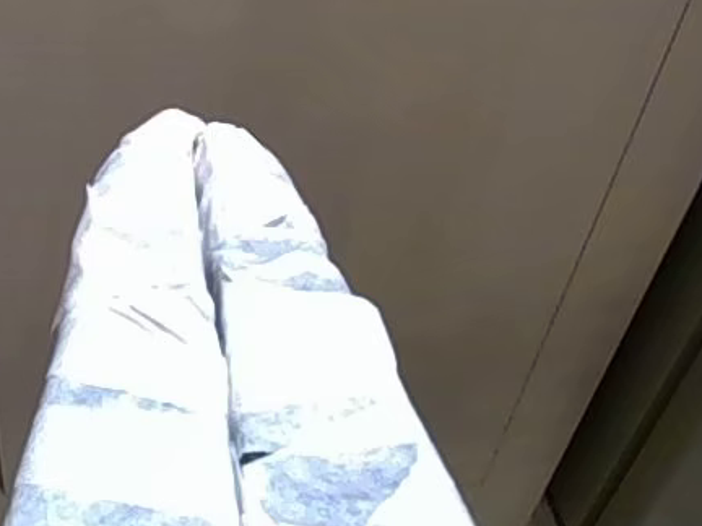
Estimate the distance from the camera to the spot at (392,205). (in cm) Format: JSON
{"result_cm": 81.0}

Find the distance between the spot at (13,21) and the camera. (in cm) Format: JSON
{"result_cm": 62.1}

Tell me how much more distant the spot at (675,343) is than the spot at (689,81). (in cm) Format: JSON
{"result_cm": 16.7}

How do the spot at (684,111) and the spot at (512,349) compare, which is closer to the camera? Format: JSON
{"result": "spot at (684,111)"}

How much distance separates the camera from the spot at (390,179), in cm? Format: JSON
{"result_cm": 78.9}

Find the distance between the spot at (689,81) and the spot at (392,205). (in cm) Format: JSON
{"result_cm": 21.1}

